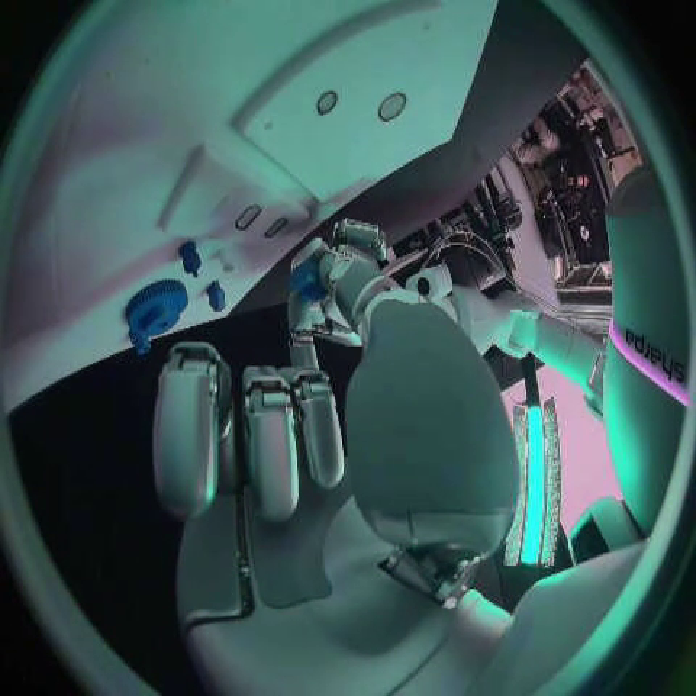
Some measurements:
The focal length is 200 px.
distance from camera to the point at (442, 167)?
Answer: 22.0 centimetres.
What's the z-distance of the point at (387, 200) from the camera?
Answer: 25.6 centimetres.
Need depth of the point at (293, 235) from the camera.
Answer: 20.4 centimetres.
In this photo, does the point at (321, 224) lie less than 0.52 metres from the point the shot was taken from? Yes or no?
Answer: Yes.
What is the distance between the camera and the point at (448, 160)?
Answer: 20.4 centimetres.
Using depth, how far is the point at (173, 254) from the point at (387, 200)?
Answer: 27.3 centimetres.
